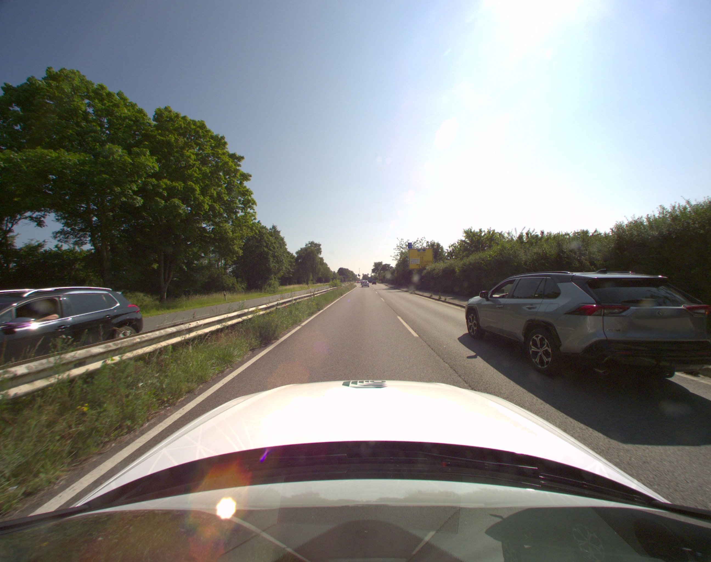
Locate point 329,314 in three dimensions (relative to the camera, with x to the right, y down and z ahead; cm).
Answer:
(-146, 158, 1234)

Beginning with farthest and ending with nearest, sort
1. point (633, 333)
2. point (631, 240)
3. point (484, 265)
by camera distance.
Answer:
point (484, 265)
point (631, 240)
point (633, 333)

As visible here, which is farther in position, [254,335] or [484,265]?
[484,265]

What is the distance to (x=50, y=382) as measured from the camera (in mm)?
2778

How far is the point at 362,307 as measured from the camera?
15.0 metres

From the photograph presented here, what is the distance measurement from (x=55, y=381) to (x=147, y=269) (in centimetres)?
2761

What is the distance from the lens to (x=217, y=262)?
176 ft

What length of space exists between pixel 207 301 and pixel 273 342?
2383 centimetres

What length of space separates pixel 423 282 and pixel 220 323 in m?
33.1

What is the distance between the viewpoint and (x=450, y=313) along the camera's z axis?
39.8 feet

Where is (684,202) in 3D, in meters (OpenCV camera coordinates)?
(9.24, -2.16, 7.58)

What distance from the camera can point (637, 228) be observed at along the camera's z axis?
8.29m

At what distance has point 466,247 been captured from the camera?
2657cm

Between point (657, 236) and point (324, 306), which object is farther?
point (324, 306)

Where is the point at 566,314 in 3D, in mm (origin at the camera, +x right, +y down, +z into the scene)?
(2942, 493, 3793)

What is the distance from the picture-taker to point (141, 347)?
3980 millimetres

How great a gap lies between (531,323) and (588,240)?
9152 mm

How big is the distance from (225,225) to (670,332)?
3237 cm

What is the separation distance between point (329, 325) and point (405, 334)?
2.88m

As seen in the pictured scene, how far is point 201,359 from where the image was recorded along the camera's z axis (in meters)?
4.52

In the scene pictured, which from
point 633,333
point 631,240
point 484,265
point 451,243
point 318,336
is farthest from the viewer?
point 451,243

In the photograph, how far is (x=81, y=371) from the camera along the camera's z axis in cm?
294

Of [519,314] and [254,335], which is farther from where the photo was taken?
[254,335]
